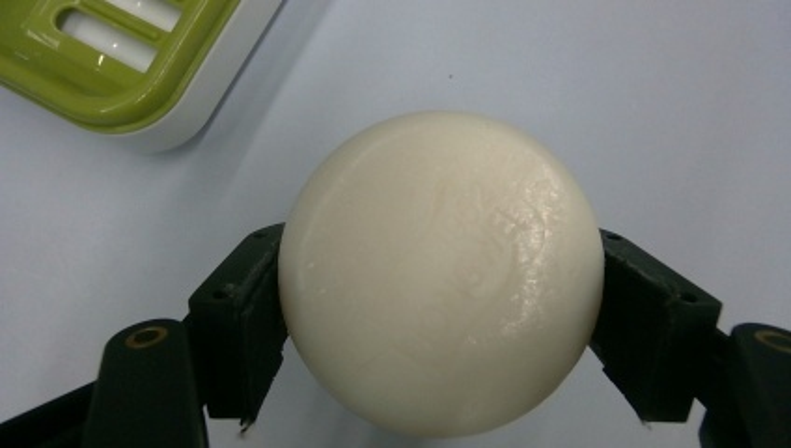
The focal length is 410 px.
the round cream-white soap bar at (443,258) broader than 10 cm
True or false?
False.

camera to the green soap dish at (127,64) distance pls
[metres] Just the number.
0.144

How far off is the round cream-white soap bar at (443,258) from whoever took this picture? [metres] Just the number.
0.072

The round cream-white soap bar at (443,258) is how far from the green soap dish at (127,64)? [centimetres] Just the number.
14.1

